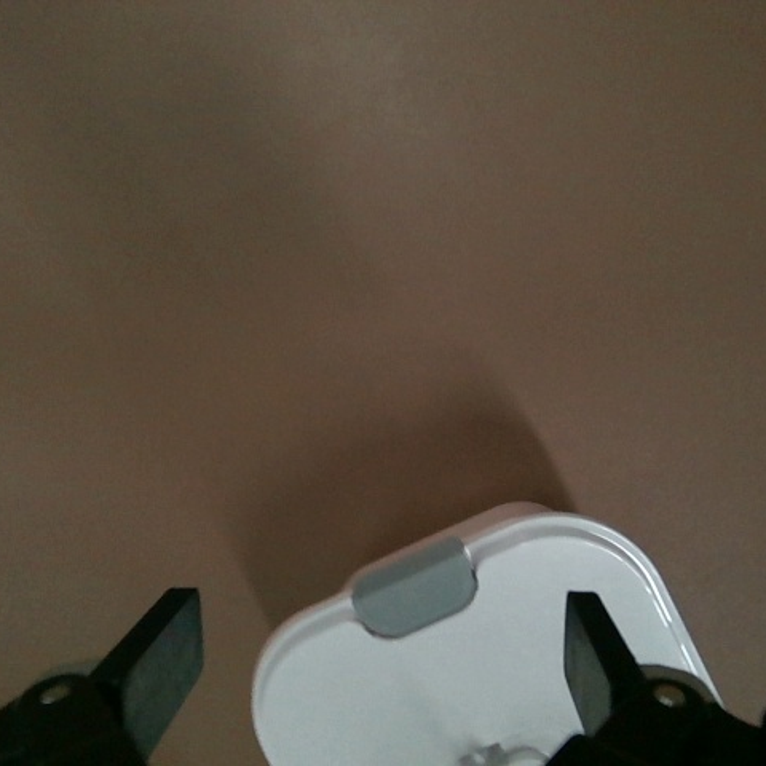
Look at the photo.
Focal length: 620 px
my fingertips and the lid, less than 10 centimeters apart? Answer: no
